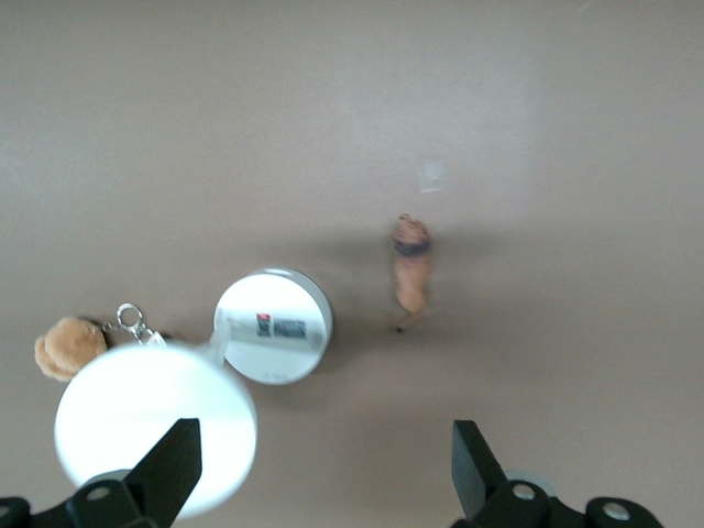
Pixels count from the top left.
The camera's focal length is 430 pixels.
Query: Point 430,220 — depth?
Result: 43.0 centimeters
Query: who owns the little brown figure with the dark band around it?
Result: can't tell from the photo
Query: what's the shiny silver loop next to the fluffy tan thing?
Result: a metal key ring
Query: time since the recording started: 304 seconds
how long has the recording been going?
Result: it's been going for 304 seconds.
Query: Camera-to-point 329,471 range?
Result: 50.2 centimeters
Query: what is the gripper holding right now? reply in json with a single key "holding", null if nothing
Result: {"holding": null}
